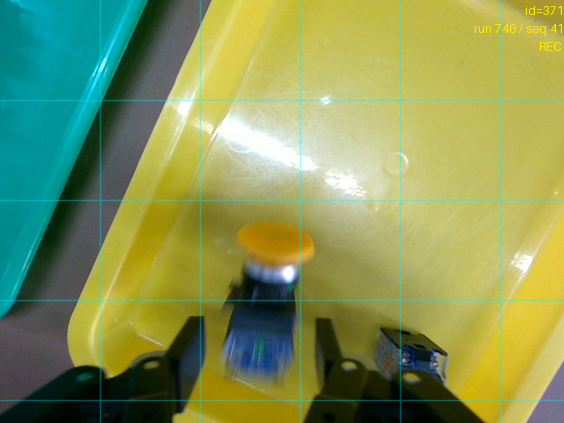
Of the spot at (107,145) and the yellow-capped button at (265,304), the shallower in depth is the yellow-capped button at (265,304).
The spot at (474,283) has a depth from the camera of 21.8 centimeters.
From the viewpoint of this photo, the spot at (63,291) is 21.8 centimeters away.
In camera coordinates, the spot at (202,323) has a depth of 15.4 centimeters.
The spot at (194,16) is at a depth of 20.1 centimeters.
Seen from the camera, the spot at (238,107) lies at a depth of 20.6 centimeters.
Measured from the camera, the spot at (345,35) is 20.3 centimeters away.
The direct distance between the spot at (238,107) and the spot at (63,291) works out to 16.2 centimeters.
